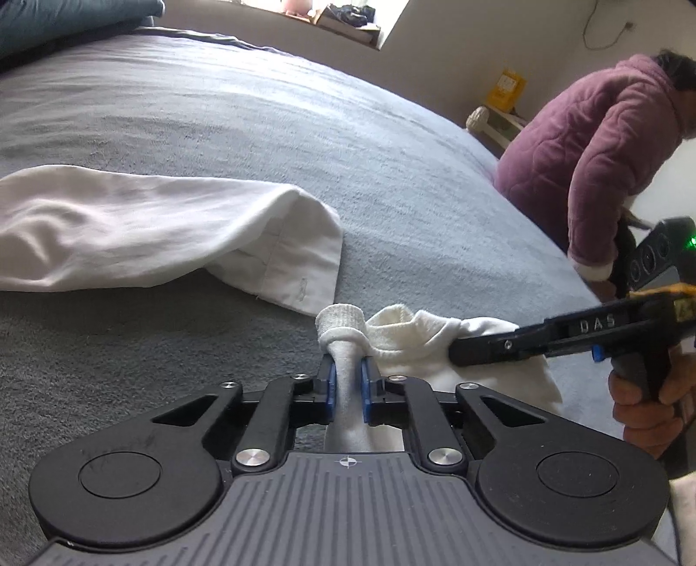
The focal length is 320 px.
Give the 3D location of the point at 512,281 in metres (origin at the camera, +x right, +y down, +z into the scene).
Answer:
(0.190, -0.006, 0.344)

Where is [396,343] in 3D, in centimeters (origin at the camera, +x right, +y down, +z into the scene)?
(2.7, 3.2, 17.8)

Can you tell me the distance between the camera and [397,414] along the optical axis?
0.309 ft

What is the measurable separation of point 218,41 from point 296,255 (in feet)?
2.771

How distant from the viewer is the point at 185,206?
0.179 metres

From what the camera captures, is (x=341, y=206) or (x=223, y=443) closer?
(x=223, y=443)

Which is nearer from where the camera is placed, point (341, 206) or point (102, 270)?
point (102, 270)

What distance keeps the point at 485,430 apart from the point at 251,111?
0.415 meters

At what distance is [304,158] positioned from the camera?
1.052 ft

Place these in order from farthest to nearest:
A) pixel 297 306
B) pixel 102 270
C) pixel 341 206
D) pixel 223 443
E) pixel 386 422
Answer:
pixel 341 206 > pixel 297 306 > pixel 102 270 > pixel 386 422 > pixel 223 443

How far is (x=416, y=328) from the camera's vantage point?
0.182m

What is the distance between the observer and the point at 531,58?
1.350m

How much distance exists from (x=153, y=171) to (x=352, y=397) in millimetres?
210

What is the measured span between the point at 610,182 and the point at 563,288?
25.2 cm

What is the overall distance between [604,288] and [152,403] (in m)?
0.723

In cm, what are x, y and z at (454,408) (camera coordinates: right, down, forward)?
(3.1, 3.6, 8.7)

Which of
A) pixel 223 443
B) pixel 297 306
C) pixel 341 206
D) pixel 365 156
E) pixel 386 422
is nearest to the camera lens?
pixel 223 443

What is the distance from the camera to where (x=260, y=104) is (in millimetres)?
384

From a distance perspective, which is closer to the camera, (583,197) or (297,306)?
(297,306)

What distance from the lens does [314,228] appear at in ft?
0.737

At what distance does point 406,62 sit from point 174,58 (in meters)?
1.368

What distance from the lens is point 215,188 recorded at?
19.9 centimetres

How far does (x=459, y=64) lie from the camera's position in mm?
1399
